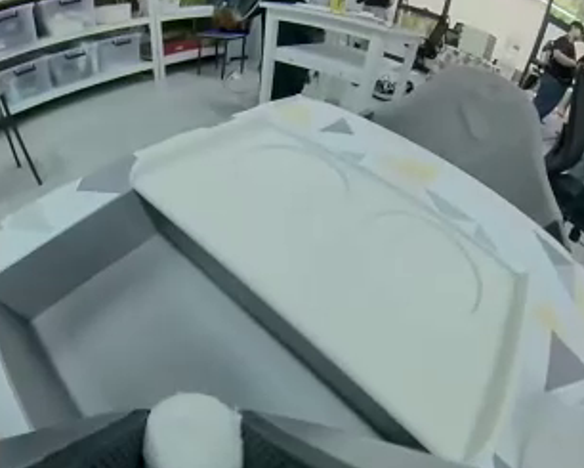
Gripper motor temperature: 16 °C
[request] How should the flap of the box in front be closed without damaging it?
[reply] Push it gently along its edge, folding at the crease.
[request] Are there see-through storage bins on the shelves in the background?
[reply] Yes, there are clear bins on the white shelves.
[request] Say the depth of point (x=182, y=33). Report lengths in millimetres. Use a full sentence.
[reply] Looking through the camera, point (x=182, y=33) is about 2669mm away.
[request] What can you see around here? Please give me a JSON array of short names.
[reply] ["open box", "table with triangle pattern", "grey chair", "clear storage bins", "white shelves", "white side table", "person", "floor"]
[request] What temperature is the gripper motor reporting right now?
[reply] 16 °C
